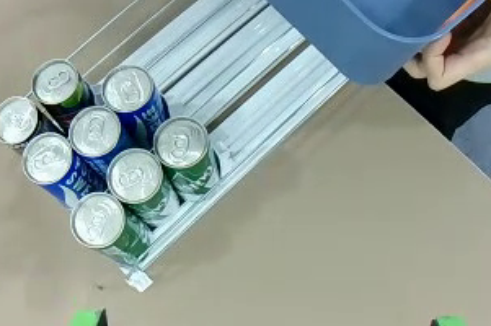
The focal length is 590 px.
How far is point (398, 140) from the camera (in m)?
0.68
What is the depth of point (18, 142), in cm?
55.7
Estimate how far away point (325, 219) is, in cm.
65.4
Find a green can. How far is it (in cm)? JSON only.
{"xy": [188, 158], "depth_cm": 53.0}
